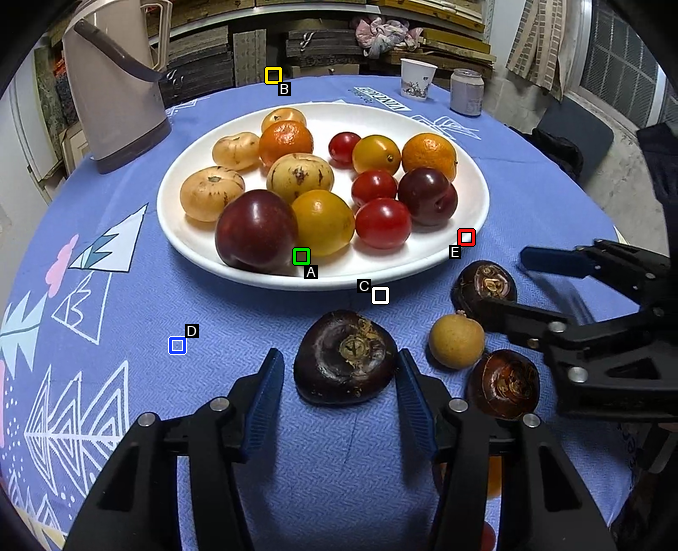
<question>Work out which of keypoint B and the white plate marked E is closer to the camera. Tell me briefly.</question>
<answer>the white plate marked E</answer>
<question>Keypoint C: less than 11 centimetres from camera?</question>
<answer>no</answer>
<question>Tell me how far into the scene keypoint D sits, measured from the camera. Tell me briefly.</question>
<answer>Close to 12.5 centimetres.</answer>
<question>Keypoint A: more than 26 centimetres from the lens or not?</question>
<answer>no</answer>
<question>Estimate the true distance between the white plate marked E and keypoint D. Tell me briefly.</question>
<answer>17.1 centimetres or so.</answer>
